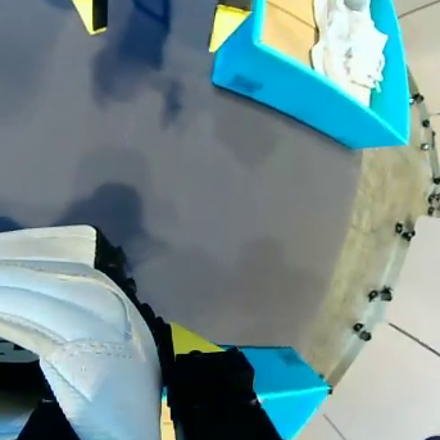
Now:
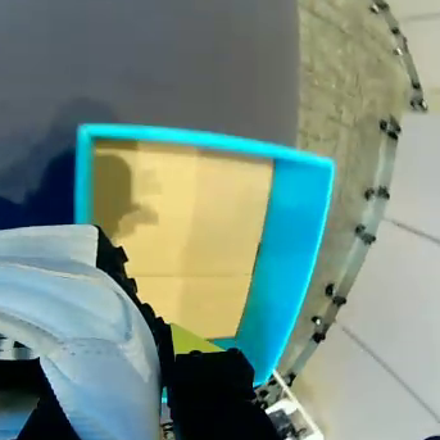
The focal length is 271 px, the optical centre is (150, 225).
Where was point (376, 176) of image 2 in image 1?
[383, 278]
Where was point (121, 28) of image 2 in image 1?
[191, 244]
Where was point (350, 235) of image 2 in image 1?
[348, 332]
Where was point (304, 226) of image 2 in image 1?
[294, 414]
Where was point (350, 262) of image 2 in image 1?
[343, 357]
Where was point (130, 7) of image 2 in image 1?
[204, 218]
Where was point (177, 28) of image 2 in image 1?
[243, 247]
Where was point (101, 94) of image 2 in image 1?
[162, 308]
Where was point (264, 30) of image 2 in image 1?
[319, 238]
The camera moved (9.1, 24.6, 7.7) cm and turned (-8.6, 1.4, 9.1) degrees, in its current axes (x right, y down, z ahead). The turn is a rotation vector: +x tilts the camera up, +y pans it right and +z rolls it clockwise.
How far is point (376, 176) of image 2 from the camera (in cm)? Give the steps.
In image 1: (383, 278)
Lens distortion: too large to triangulate
Depth ≈ 140.4 cm
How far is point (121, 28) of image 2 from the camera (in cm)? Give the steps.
In image 1: (191, 244)
Lens distortion: too large to triangulate
Depth ≈ 31.6 cm
